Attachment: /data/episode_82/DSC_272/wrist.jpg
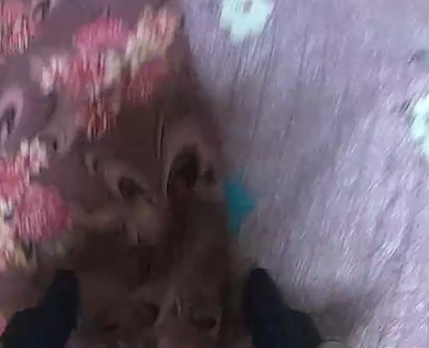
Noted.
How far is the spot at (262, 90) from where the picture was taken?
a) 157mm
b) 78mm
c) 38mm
a) 157mm
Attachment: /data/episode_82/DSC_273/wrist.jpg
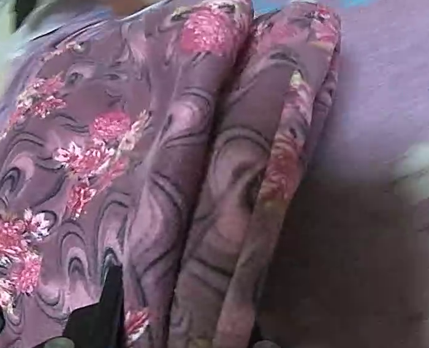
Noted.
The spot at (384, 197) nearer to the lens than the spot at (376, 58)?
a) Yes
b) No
a) Yes
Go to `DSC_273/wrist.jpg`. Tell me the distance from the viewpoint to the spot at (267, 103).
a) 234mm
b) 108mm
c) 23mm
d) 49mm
b) 108mm
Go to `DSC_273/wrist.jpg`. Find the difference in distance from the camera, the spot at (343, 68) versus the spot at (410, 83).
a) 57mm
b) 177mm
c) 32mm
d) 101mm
c) 32mm
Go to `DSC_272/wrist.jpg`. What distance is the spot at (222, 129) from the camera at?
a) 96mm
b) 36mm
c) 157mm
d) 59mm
c) 157mm
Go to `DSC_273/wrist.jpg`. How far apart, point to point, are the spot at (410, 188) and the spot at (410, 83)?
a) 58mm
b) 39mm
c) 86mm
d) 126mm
a) 58mm
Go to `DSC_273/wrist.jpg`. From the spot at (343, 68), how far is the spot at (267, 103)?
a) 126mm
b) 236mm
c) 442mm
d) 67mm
a) 126mm
